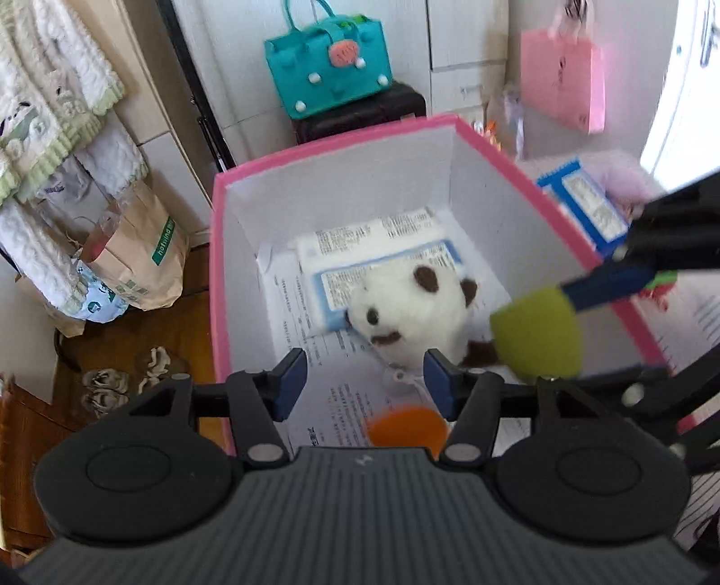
1. Range to point (250, 432) in metres?
The distance from the camera to point (250, 432) is 0.069 meters.
2. Is point (252, 306) more distant from the camera than 0.5 meters?
No.
3. Range to point (380, 221) in metres?
In this image, the depth of point (380, 221) is roughly 0.305 meters.
4. how far away is point (128, 263) from the camera in this shot
(Unit: metres)
The distance between the lens and point (128, 263) is 0.780 meters.
5. What is the Euclidean distance between point (240, 12) and point (201, 183) in metres?
A string stretched from point (240, 12) to point (201, 183) would measure 0.633 meters.
6. Would you say point (134, 259) lies more than 2 meters from where the camera is?
No.
